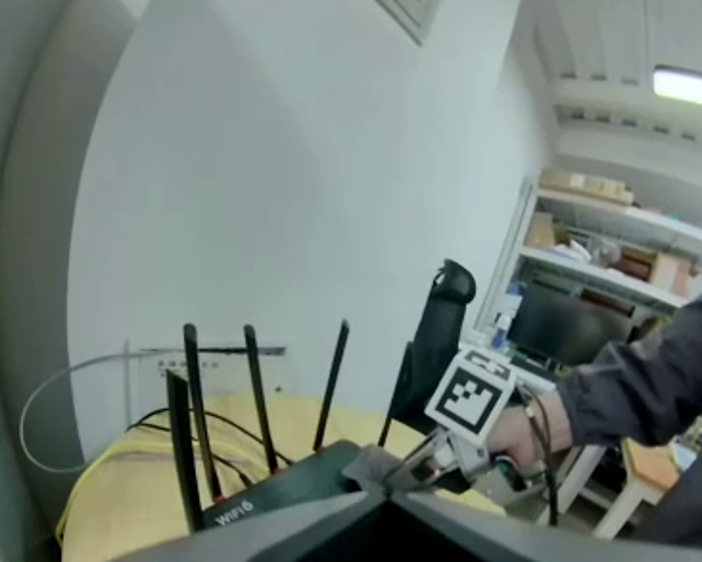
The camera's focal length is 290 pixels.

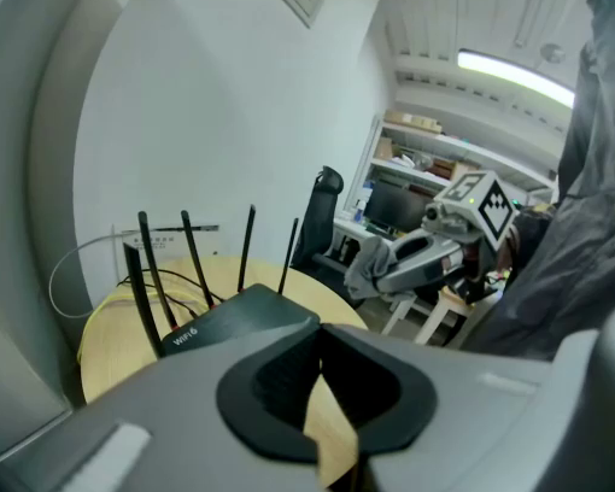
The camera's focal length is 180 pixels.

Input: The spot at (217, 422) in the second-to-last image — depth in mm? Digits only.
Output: 414
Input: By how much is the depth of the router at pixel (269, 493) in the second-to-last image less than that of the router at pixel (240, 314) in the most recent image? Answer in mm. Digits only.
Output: 66
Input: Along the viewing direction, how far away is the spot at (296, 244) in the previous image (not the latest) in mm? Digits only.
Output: 588
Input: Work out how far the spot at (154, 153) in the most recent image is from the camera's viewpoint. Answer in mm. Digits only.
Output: 334
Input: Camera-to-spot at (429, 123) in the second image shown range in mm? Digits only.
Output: 1264
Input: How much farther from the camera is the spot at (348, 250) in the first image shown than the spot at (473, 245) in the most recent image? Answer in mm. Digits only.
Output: 517
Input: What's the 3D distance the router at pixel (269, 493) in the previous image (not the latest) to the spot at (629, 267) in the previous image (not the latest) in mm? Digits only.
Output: 2572
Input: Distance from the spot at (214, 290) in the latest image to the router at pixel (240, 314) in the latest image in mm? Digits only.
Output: 143
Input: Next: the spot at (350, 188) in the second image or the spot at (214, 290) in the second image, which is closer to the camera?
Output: spot at (214, 290) in the second image
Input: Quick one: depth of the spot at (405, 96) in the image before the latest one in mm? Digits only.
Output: 670
